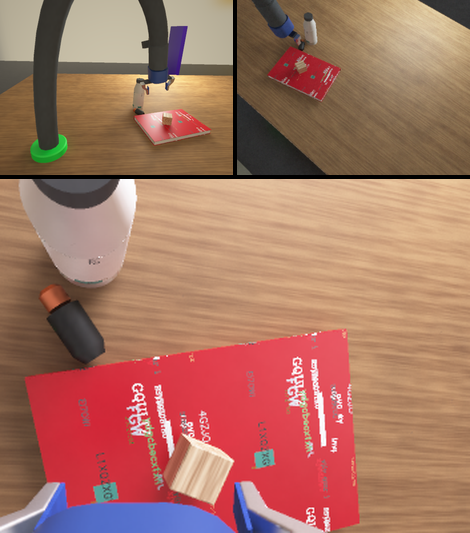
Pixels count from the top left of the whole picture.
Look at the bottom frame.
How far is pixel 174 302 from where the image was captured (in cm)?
25.8

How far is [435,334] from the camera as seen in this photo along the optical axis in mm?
327

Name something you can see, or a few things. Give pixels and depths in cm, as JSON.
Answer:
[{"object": "block", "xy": [197, 469], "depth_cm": 21.9}, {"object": "book", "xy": [217, 407], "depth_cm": 25.3}, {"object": "plug", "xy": [72, 323], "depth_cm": 21.7}, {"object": "bottle", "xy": [79, 179], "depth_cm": 11.8}]

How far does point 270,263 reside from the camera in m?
0.28

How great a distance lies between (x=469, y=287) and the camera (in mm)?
335

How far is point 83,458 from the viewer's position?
0.23 metres

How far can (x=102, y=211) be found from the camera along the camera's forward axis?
13.9 centimetres

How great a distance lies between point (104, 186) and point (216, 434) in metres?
0.17

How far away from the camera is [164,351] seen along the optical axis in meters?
0.26

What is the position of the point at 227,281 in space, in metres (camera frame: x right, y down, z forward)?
(-0.007, -0.048, 0.270)

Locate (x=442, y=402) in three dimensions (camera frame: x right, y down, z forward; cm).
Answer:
(16.4, 4.0, 33.1)

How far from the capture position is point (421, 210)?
0.32m
